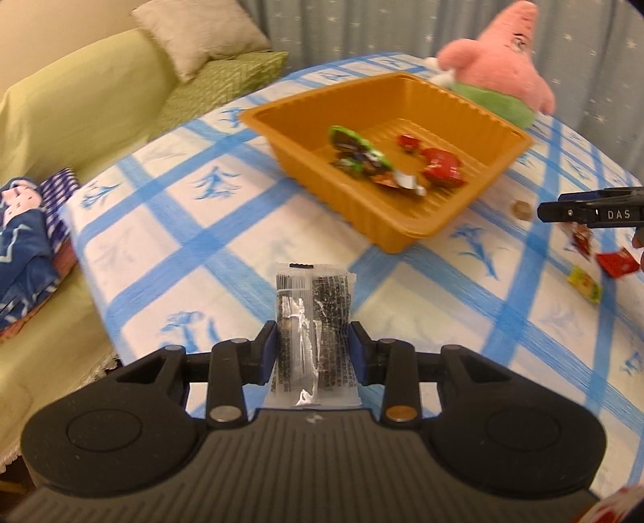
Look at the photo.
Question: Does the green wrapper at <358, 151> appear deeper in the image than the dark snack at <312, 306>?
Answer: Yep.

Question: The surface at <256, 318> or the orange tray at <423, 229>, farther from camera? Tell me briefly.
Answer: The surface at <256, 318>, I'd say.

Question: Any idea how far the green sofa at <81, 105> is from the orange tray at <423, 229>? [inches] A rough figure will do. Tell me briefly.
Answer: 45 in

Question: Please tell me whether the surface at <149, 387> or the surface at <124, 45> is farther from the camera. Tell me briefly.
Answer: The surface at <124, 45> is more distant.

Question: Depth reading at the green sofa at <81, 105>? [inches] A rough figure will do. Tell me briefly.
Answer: The green sofa at <81, 105> sits about 28 in away.

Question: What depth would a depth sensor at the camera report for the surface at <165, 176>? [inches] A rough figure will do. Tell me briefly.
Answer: Close to 12 in.

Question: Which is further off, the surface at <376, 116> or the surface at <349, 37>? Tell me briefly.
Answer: That's the surface at <349, 37>.

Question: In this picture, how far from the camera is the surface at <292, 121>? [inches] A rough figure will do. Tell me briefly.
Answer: I'd estimate 12 in.

